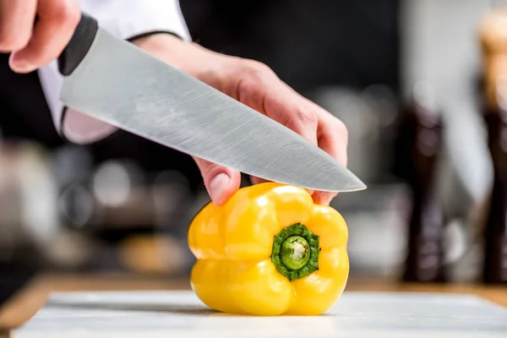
Operator: Could you tell me whether the chef's knife would fit into a gap 8 centimetres wide? Answer yes or no.
Robot: yes
Operator: I want to know how far the yellow bell pepper @ [269, 253] is from the chef's knife @ [188, 112].
Robot: approx. 9.8 centimetres
Operator: Quick one: is the yellow bell pepper under 4 centimetres wide? Answer yes or no.
Robot: no
